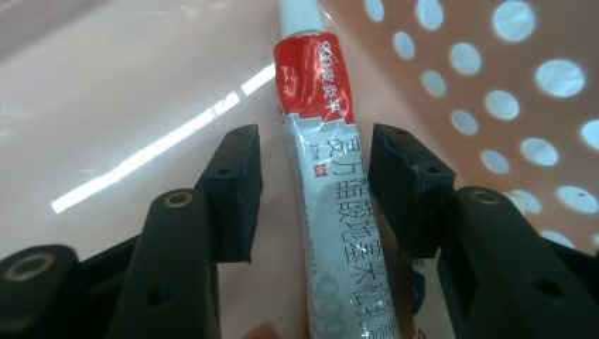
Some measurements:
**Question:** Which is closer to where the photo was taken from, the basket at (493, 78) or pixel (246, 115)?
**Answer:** Depth-wise, of the basket at (493, 78) and pixel (246, 115), the nearer is the basket at (493, 78).

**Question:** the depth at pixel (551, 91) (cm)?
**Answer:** By my estimate, pixel (551, 91) is 6.6 cm from the camera.

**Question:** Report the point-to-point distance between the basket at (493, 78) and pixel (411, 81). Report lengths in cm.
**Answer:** Between the basket at (493, 78) and pixel (411, 81), the distance is 2.9 cm.

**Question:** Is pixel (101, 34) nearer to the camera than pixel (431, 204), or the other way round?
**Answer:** In the comparison between pixel (431, 204) and pixel (101, 34), the closer to the camera is pixel (431, 204).

